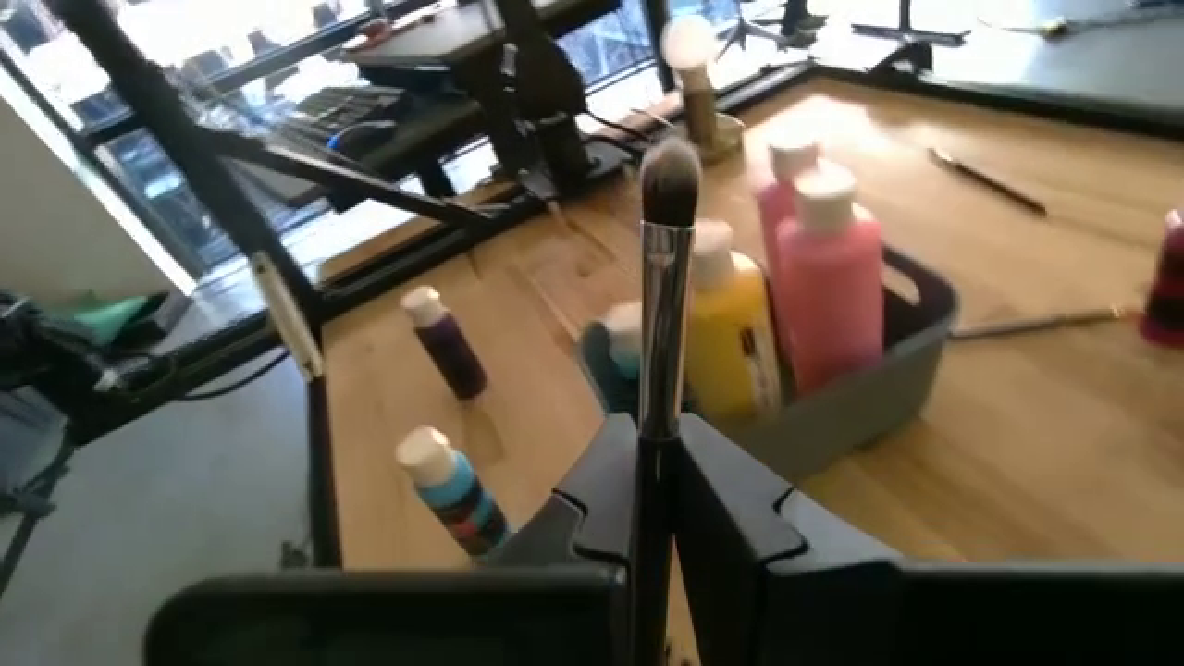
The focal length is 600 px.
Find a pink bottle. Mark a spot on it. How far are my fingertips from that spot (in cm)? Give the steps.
Where the fingertips would meet: pixel (662, 435), depth ≈ 10.9 cm
Pink bottle: pixel (827, 246), depth ≈ 29.0 cm
Forward = object depth − fingertip depth = 29.0 − 10.9 = 18.1 cm
Right of the fingertips ≈ 9.8 cm
Down from the fingertips ≈ -6.0 cm
Total distance = √(forward² + right² + down²) = √(18.1² + 9.8² + (-6.0)²) = 21.4 cm
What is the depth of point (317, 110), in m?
1.197
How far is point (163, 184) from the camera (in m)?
3.165
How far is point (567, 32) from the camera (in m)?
1.090
